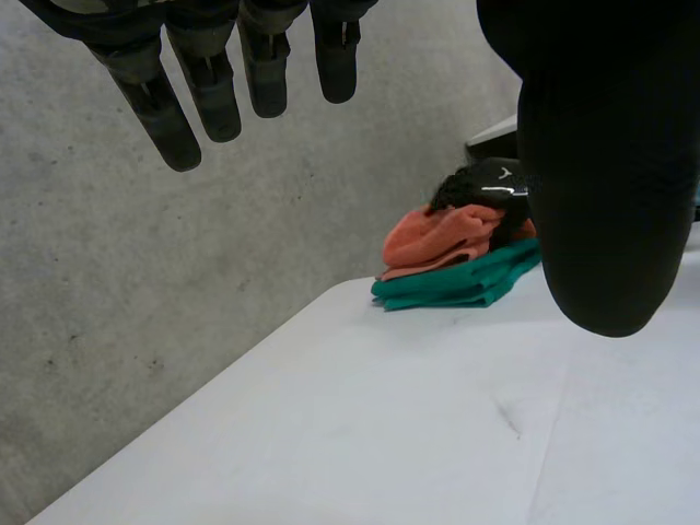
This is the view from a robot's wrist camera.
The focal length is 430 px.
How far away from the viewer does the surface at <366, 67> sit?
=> ~1.20 metres
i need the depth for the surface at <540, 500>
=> ~0.28 metres
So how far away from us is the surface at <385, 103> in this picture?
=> ~1.26 metres
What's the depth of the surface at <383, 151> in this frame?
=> ~1.21 metres
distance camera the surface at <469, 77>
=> ~1.81 metres
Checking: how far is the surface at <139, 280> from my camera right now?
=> ~0.64 metres
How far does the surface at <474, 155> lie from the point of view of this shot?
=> ~1.73 metres
